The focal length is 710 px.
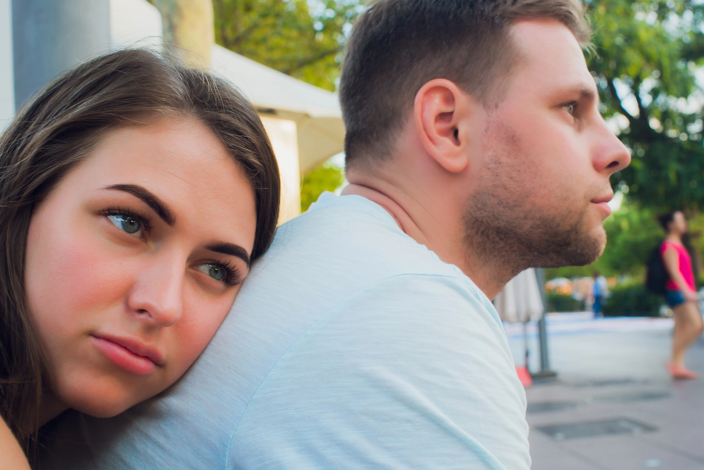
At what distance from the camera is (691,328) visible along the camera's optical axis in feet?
29.0

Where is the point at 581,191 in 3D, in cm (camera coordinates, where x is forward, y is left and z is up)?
(170, -56, 11)

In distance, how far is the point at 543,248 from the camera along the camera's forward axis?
177 centimetres

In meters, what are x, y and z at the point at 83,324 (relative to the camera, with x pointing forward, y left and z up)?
(1.10, 0.41, -0.14)

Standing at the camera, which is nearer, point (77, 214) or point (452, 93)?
point (77, 214)

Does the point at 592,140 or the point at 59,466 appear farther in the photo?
the point at 592,140

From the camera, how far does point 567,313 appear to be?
118 ft

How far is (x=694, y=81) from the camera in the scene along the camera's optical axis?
17.0 m

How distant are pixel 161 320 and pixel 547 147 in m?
1.00

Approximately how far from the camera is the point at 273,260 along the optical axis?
130 cm

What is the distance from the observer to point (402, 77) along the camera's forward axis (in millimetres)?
1873

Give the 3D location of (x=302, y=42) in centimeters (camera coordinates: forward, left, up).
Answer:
(1546, 107, 419)

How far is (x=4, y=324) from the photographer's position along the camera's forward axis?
113cm

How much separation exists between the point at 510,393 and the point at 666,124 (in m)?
19.2

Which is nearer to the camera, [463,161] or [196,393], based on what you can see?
[196,393]

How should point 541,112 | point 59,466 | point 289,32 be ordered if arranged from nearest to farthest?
point 59,466
point 541,112
point 289,32

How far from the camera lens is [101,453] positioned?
1.24m

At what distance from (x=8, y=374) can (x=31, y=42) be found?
4.50ft

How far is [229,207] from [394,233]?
301mm

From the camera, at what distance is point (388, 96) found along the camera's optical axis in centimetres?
189

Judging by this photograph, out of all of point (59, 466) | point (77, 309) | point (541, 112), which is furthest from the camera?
point (541, 112)

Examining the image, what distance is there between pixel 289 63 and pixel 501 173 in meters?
14.5

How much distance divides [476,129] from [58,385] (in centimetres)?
108
